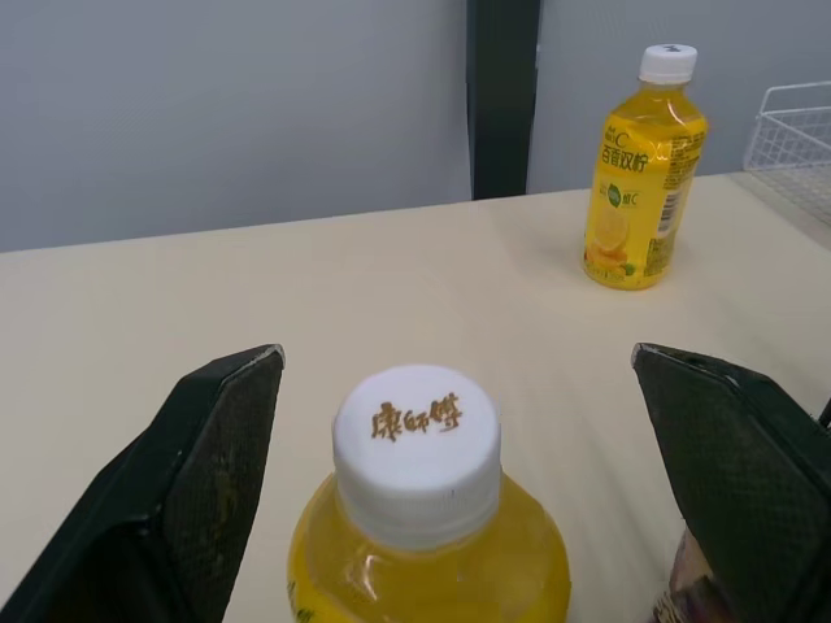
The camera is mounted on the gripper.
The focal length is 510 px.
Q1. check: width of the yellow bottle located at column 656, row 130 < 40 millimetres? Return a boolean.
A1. False

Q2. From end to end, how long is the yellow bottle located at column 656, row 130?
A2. About 155 millimetres

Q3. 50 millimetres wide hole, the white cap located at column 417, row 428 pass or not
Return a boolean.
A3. True

